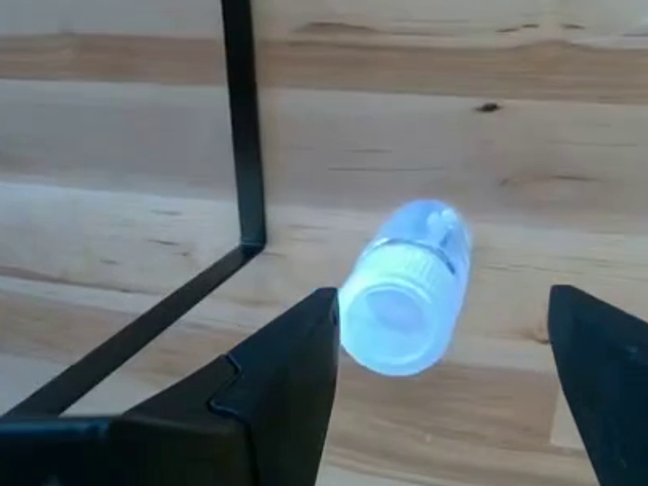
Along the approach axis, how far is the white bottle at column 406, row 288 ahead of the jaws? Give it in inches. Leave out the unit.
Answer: 0.8
